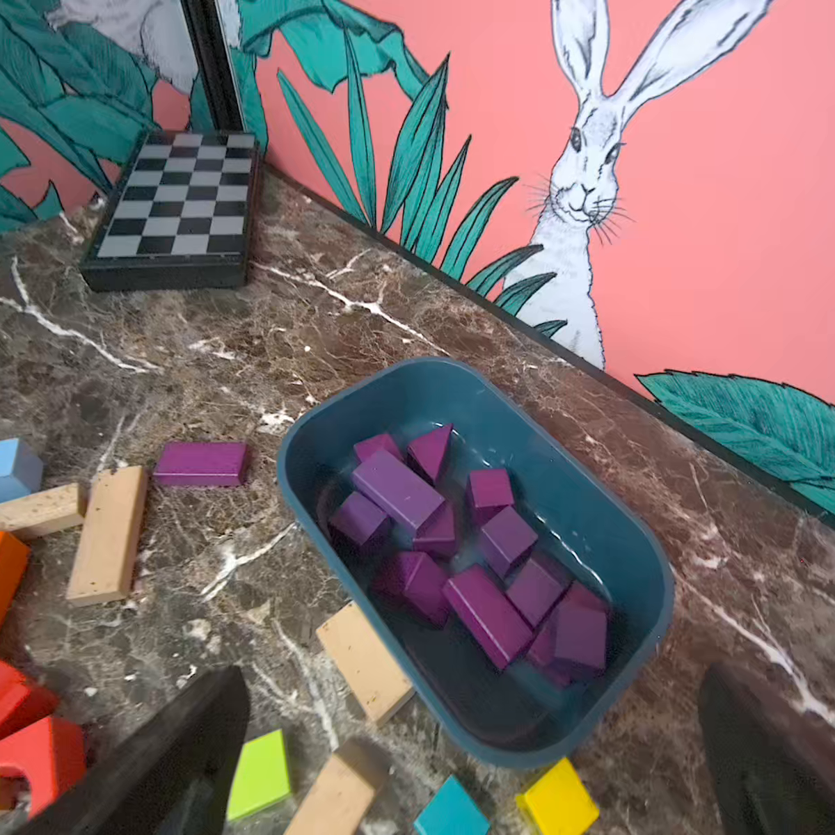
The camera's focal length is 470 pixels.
For alignment with the yellow block at column 557, row 804, is a rightward move of the end effector required?
A: Yes B: No
=> A
